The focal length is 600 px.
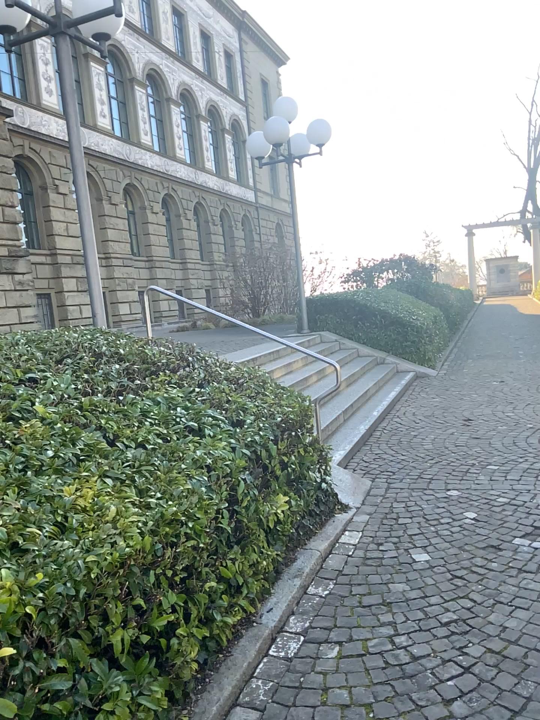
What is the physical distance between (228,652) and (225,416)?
4.36 ft

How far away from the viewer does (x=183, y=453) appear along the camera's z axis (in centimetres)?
290

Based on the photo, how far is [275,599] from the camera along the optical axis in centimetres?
307

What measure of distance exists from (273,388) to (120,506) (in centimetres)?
210

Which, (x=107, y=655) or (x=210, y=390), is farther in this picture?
(x=210, y=390)

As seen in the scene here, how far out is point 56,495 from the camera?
7.09 ft

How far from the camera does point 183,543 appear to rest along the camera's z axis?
2428 mm

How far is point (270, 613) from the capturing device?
9.66ft

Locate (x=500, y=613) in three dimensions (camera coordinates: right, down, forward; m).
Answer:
(1.11, 1.24, 2.85)

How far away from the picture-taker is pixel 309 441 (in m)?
4.22

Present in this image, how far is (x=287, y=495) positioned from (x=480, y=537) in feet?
4.16

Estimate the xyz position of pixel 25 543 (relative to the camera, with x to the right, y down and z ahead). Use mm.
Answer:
(-771, 604, 1890)

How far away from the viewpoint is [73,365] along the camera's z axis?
3338 mm

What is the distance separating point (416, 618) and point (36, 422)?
6.52 feet

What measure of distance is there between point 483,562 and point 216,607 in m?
1.65

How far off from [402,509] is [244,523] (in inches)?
67.8

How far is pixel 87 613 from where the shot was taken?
1880mm

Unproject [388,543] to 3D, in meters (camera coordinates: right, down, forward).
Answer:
(0.75, 1.20, 3.77)

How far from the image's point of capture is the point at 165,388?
3.53 m
